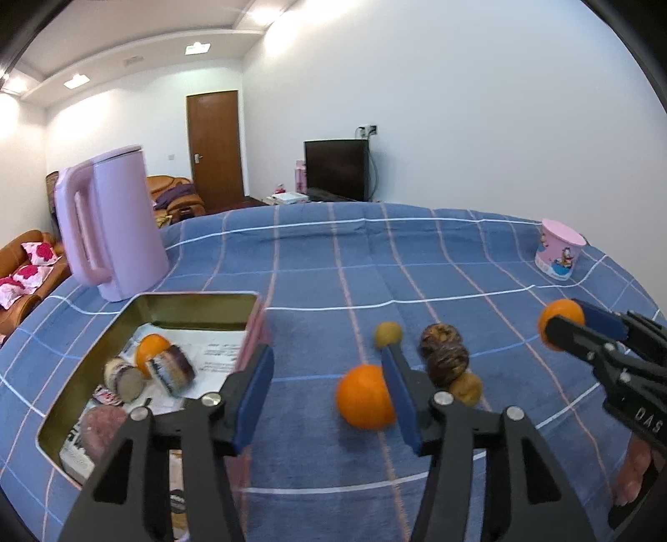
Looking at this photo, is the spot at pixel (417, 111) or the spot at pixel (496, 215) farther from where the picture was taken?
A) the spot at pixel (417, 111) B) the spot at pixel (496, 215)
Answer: A
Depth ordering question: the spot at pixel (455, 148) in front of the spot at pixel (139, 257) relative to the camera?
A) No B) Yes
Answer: A
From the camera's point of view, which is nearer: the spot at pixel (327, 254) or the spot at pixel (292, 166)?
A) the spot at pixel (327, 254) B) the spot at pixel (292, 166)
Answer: A
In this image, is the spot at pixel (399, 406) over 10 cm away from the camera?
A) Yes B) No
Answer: B
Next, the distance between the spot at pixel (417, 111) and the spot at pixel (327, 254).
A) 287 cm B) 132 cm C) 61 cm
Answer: B
